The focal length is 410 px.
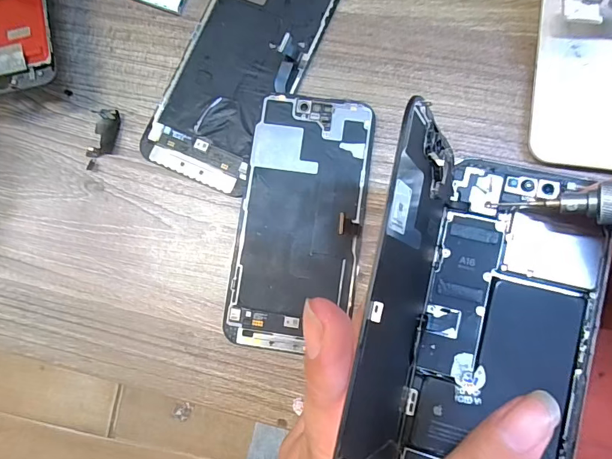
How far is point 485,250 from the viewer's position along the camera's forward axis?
0.18 m

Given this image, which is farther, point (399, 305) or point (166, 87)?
point (166, 87)

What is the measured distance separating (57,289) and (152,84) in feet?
0.44

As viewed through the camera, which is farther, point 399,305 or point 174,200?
point 174,200

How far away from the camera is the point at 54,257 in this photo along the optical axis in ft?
0.79

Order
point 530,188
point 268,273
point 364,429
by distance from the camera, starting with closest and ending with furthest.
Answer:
1. point 364,429
2. point 530,188
3. point 268,273

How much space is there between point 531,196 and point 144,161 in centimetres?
20.6

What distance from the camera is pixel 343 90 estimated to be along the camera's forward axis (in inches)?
9.52

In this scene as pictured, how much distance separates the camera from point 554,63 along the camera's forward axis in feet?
0.74

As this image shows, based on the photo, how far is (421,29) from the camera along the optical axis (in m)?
0.24

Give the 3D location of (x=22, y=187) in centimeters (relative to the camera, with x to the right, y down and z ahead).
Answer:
(-17.4, -2.6, 24.9)

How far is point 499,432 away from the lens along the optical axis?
12.4 centimetres

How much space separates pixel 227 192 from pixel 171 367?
0.340 feet

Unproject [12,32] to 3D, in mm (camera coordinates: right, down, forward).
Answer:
(-163, -110, 226)

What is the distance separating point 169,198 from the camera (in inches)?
9.50

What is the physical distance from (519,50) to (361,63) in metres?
0.09

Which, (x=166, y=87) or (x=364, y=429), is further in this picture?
(x=166, y=87)

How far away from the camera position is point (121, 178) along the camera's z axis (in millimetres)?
245

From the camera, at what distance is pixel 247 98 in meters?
0.24

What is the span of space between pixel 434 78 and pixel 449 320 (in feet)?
0.47

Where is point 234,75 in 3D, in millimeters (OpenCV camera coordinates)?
(-44, -93, 247)

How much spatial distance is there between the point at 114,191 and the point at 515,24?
0.26 m

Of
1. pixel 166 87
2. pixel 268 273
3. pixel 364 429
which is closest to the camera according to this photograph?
pixel 364 429
